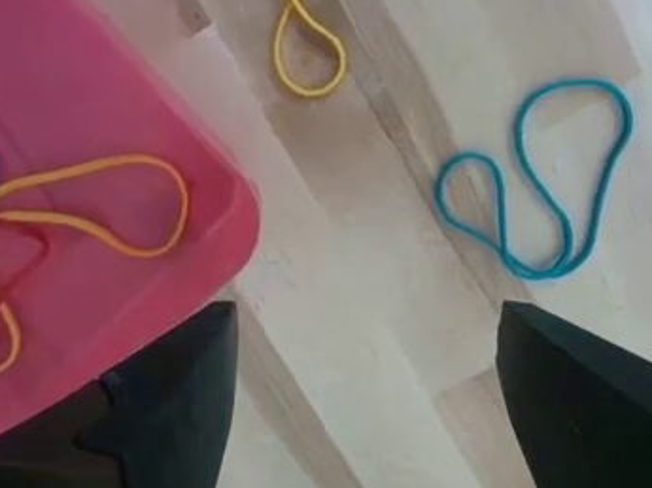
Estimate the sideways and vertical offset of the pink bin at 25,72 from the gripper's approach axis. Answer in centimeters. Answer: 11.9 cm to the left and 3.1 cm up.
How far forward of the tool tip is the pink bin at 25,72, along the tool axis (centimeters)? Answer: 13.3 cm.
